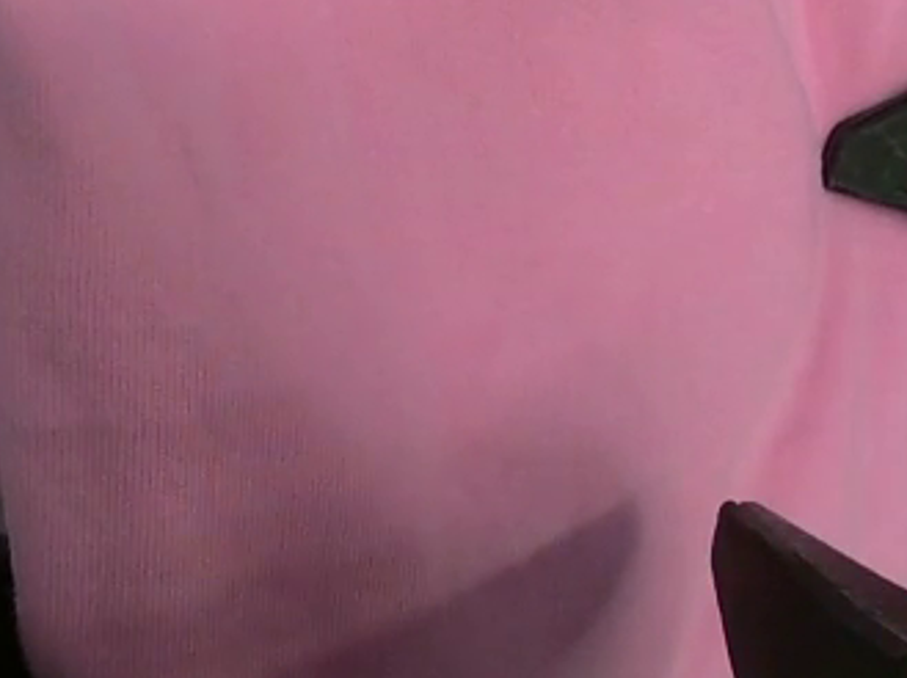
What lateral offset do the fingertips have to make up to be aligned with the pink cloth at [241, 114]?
16 mm left
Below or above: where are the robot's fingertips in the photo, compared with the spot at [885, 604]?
above
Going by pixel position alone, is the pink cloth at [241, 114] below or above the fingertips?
above
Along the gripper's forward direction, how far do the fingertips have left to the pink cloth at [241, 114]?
approx. 19 mm
